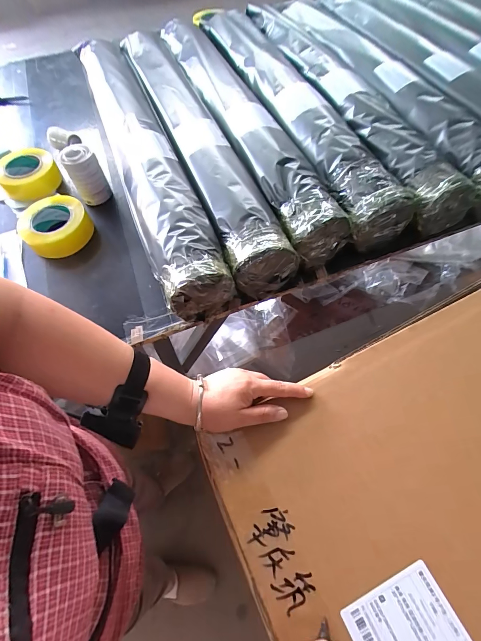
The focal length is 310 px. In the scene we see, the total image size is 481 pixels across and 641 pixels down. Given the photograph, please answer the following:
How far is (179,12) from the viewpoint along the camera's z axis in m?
1.002

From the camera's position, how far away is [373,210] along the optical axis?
1.682 ft

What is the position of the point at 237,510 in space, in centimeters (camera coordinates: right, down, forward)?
(-0.4, 21.5, 35.5)

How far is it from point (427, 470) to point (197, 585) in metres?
1.045

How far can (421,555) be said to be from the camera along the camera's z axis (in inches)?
12.81

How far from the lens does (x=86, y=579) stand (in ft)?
0.758

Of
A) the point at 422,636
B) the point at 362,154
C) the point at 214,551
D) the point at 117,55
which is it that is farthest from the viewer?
the point at 214,551

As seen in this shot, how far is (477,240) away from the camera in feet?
3.953

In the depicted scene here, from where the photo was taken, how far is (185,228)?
50.4cm

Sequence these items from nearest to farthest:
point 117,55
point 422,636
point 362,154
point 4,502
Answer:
point 4,502
point 422,636
point 362,154
point 117,55

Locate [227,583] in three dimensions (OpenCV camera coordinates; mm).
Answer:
(-42, 869, 1040)

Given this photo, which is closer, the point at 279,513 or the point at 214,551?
the point at 279,513

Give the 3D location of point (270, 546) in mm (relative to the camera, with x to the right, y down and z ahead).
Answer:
(33, 243, 338)

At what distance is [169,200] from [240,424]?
0.383 metres

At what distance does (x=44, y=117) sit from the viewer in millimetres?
951

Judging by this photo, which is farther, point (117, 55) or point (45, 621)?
point (117, 55)

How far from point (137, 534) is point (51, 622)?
29.7 centimetres

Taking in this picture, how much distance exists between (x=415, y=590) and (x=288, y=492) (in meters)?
0.147

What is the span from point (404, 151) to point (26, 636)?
737 millimetres

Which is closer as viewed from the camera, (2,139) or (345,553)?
(345,553)

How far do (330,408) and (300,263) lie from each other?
0.259 metres

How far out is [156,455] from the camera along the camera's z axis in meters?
1.231

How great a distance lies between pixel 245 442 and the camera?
39.3cm
